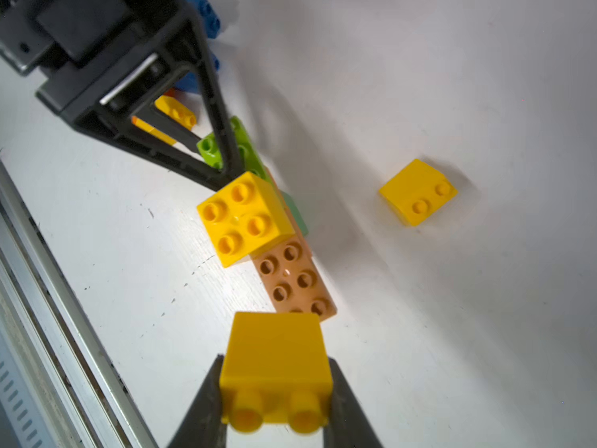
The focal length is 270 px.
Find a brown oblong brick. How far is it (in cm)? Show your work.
Pixel: (292, 279)
Edges: (263, 284), (312, 260)
Span in the image = sqrt((312 - 263)^2 + (284 - 260)^2) = 55 px
Actual span ≈ 2.8 cm
Distance = focal length * actual span / span in the image = 270 * 2.8 / 55 = 13.7 cm
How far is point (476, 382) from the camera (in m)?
0.181
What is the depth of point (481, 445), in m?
0.180
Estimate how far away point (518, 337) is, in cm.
17.6
